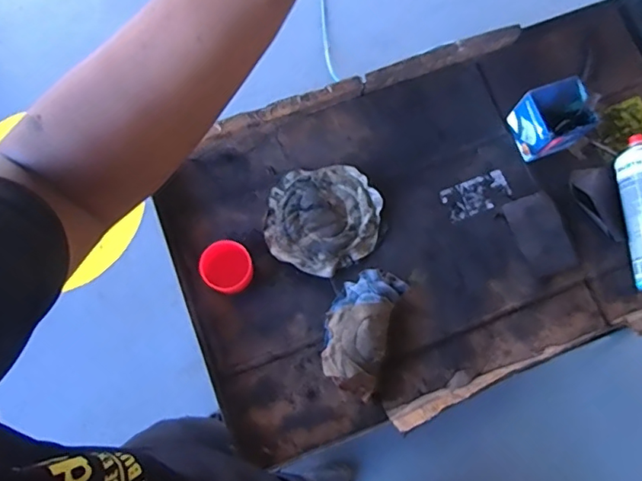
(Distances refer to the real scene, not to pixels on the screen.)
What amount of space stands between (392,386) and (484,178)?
0.327 meters

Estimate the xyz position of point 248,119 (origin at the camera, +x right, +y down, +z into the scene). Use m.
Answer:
(-0.101, -0.170, 0.718)

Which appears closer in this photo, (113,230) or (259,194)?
(259,194)

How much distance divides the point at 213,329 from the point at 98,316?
89.1cm

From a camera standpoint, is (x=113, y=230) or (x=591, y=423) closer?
(x=591, y=423)

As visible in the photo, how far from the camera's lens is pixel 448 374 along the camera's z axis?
68.0 cm

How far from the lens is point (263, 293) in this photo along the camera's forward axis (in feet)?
2.360

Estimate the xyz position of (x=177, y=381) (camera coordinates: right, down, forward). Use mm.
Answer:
(-387, 382, 1389)

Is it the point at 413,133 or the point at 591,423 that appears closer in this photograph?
the point at 413,133

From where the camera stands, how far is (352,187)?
2.401 feet

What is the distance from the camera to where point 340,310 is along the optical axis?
695mm

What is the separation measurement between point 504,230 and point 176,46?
569 millimetres

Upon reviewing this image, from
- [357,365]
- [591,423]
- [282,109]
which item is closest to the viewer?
[357,365]

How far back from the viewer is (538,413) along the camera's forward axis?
4.261 feet

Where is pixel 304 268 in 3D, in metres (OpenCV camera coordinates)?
(-0.023, 0.039, 0.712)

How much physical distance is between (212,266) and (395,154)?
308mm

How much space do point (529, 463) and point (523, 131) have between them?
917 millimetres

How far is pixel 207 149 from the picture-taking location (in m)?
0.745

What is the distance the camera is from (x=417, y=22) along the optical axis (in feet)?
5.693

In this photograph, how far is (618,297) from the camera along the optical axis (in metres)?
0.708

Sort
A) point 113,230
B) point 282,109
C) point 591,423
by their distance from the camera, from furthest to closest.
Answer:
point 113,230
point 591,423
point 282,109

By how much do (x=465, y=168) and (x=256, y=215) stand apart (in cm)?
31.5

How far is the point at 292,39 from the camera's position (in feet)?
5.195
